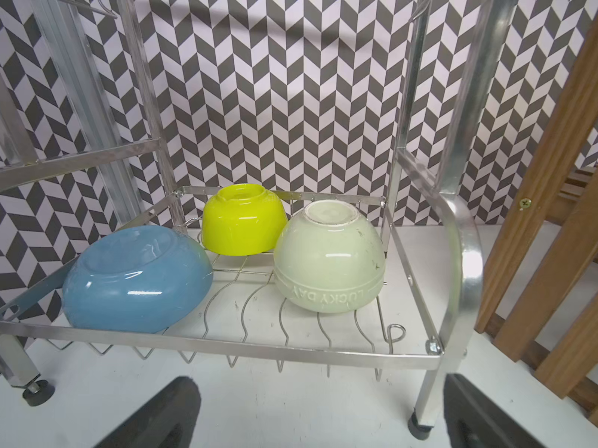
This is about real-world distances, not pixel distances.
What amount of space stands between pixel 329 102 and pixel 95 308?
0.387 m

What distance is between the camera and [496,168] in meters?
0.467

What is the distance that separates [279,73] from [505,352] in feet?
1.420

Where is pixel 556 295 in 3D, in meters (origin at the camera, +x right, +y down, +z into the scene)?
(0.211, 0.055, 0.205)

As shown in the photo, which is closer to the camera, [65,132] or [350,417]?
[350,417]

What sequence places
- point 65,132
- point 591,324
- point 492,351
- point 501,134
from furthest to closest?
point 501,134, point 65,132, point 492,351, point 591,324

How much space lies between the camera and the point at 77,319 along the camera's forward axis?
0.189m

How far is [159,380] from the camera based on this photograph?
22.3 centimetres

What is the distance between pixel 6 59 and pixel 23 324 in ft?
0.951

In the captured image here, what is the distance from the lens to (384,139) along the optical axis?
1.408 ft

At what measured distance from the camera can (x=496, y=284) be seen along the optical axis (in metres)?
0.249

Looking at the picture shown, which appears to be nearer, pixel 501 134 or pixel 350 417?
pixel 350 417

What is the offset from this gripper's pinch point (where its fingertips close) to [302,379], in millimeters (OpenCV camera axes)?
(4, 79, 132)

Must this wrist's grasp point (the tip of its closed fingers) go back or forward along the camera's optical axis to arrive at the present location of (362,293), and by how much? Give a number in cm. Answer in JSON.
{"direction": "forward", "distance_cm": 12.3}

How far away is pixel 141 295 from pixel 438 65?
0.471m

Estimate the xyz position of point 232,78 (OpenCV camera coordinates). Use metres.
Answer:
(-0.101, -0.206, 0.389)

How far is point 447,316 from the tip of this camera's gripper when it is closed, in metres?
0.113

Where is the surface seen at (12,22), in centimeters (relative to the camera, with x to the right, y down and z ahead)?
(-32.7, -21.4, 29.3)

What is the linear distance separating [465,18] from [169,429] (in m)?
0.509

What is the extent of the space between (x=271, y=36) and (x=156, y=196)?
320mm

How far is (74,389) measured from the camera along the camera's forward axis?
217 mm

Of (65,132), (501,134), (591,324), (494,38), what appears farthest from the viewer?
(501,134)

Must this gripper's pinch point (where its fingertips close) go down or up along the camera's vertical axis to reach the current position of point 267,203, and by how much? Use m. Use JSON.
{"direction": "up", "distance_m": 0.076}

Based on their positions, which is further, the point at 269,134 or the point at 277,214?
the point at 269,134

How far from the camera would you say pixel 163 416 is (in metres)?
0.073

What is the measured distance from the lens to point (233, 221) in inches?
11.14

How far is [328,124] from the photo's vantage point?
0.422 metres
